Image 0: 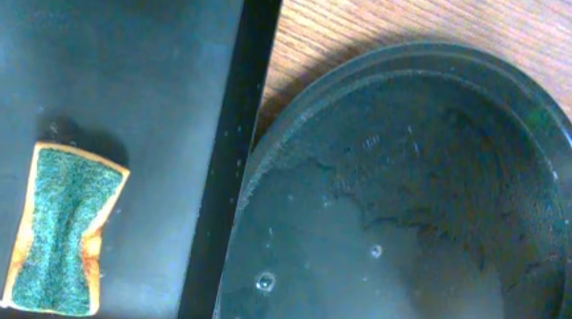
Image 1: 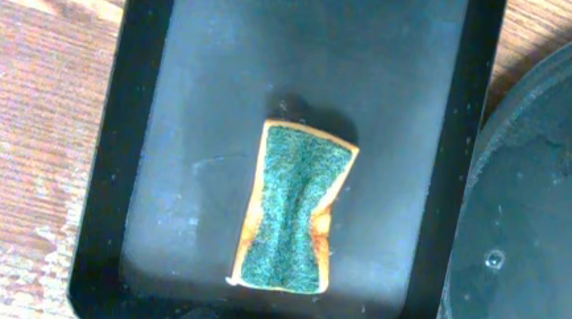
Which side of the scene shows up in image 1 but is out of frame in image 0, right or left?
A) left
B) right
A
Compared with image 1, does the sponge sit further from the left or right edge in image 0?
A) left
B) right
B
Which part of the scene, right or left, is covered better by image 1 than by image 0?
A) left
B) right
A
